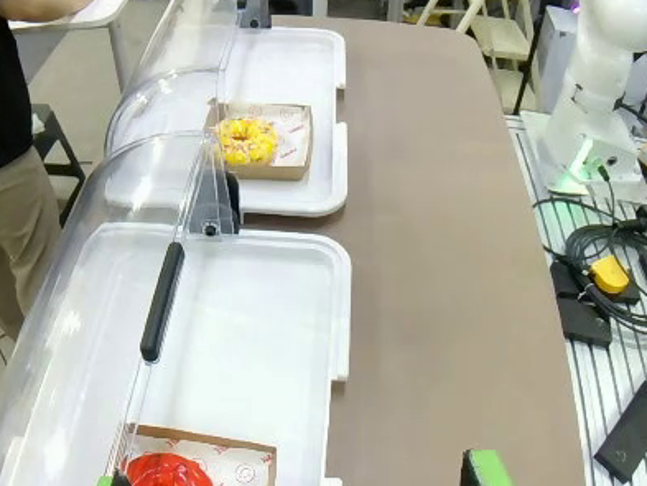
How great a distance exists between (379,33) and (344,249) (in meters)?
0.552

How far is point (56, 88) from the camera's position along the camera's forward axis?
2.492 meters

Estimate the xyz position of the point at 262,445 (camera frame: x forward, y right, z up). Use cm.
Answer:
(48.8, -5.0, -17.3)

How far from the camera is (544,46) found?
220.6cm

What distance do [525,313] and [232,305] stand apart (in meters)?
0.326

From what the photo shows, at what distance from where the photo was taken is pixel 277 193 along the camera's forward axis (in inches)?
28.34

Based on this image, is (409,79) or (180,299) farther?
(409,79)

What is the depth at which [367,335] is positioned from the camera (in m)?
0.611

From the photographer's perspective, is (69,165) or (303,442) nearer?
(303,442)

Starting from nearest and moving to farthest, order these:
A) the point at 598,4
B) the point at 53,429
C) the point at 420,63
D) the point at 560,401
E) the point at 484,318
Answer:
1. the point at 53,429
2. the point at 560,401
3. the point at 484,318
4. the point at 598,4
5. the point at 420,63

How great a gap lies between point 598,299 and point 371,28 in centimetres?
62.4

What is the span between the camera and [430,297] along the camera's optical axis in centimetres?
65.1

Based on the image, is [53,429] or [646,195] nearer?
[53,429]

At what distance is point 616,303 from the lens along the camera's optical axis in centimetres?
84.2

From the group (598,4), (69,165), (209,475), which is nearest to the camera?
(209,475)

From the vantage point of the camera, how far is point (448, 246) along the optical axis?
0.706 meters

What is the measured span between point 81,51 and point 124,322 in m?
2.763

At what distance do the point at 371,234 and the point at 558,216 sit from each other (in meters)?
0.443

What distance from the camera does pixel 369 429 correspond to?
1.771 ft

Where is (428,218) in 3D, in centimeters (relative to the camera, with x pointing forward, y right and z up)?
(73.6, 13.1, 3.2)

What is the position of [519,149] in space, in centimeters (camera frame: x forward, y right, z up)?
(109.1, 37.4, 18.1)

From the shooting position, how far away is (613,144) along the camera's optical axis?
38.54 inches

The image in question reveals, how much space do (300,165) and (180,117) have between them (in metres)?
0.200
